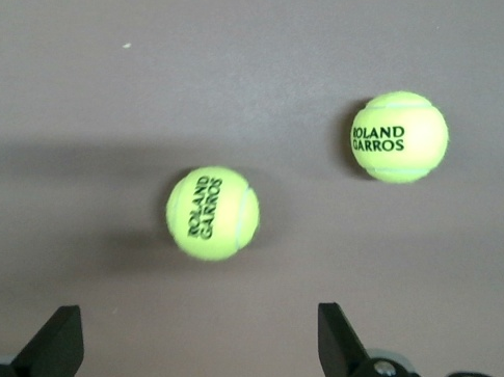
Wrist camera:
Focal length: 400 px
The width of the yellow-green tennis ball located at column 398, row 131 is 65 millimeters.
